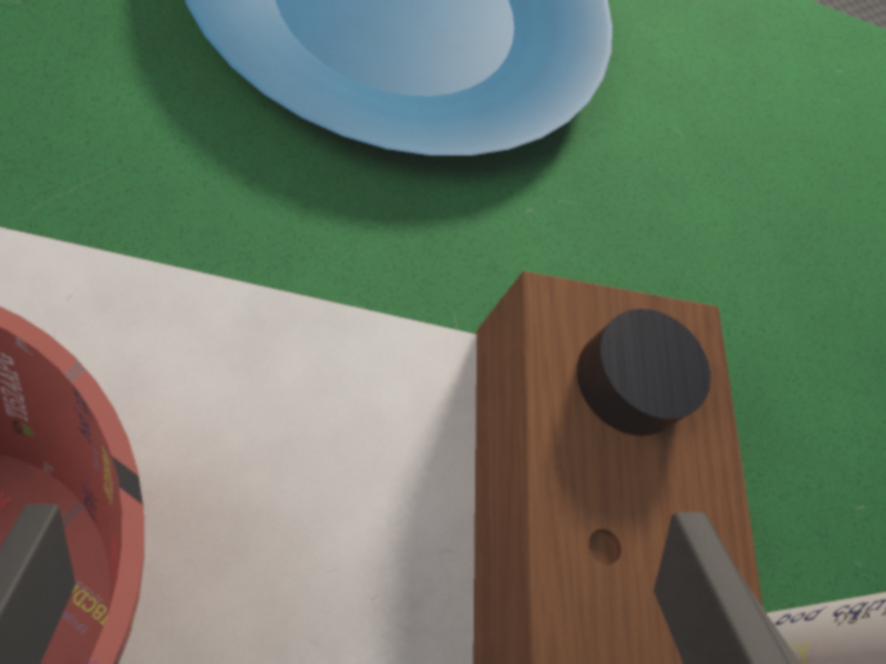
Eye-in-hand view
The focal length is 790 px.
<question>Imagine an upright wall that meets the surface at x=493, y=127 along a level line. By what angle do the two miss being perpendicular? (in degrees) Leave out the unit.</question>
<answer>20</answer>
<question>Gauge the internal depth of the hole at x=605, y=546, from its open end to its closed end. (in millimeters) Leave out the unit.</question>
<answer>4</answer>
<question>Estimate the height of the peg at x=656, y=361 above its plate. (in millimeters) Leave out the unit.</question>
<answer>18</answer>
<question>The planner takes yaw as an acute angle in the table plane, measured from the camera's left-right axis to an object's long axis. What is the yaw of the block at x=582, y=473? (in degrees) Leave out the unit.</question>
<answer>88</answer>
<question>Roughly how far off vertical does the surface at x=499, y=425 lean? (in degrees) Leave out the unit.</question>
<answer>0</answer>
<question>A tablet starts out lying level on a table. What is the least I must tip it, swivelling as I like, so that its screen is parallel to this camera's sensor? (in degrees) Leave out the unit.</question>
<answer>31</answer>
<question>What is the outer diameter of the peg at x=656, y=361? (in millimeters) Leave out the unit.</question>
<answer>40</answer>
